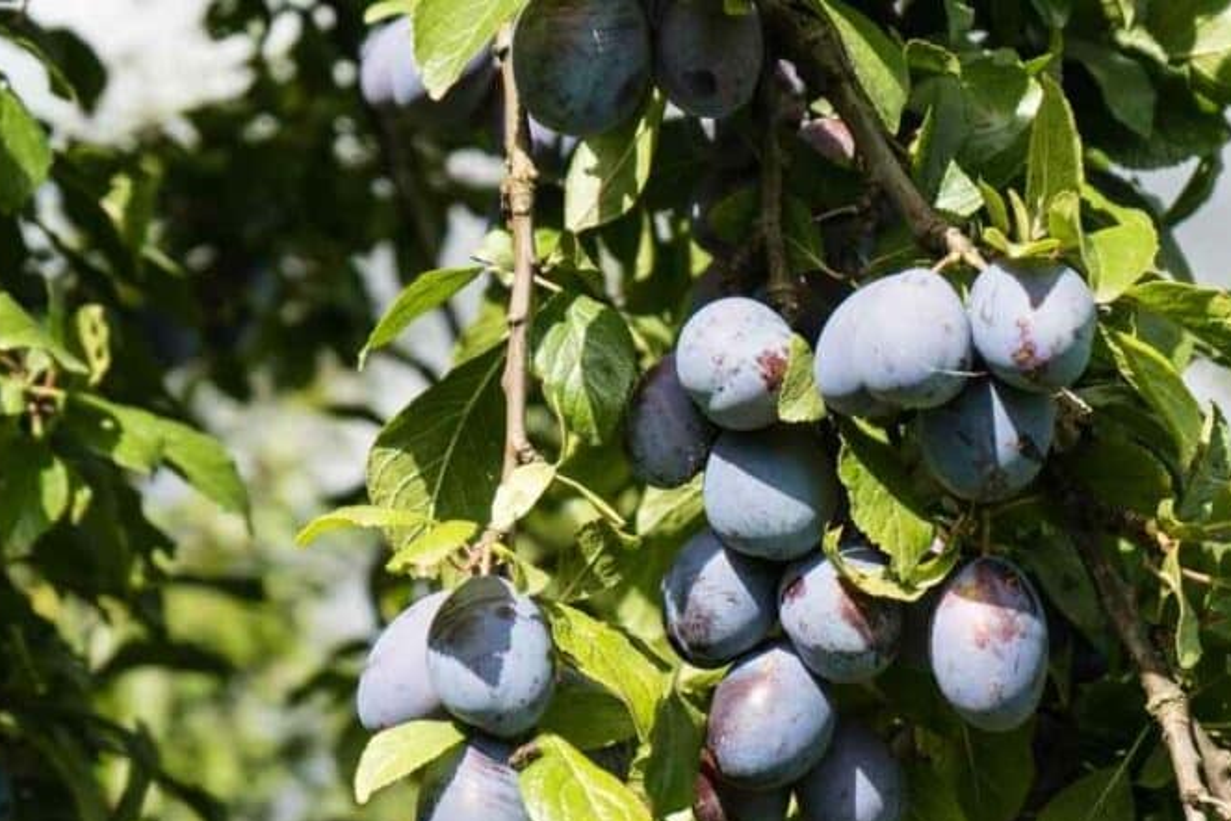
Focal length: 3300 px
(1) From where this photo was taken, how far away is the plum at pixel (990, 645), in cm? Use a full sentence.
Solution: The plum at pixel (990, 645) has a depth from the camera of 86.2 cm.
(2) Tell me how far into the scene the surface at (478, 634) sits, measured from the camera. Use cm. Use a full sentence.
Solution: The z-distance from the camera to the surface at (478, 634) is 81.5 cm.
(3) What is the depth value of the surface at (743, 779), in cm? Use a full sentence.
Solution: Looking through the camera, the surface at (743, 779) is about 86.9 cm away.
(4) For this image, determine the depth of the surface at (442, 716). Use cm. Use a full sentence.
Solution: Seen from the camera, the surface at (442, 716) lies at a depth of 83.9 cm.
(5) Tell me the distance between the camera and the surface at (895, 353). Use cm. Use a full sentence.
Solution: The depth of the surface at (895, 353) is 82.7 cm.
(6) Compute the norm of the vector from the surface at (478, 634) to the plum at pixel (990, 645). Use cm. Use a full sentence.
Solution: The straight-line distance between the surface at (478, 634) and the plum at pixel (990, 645) is 13.8 cm.
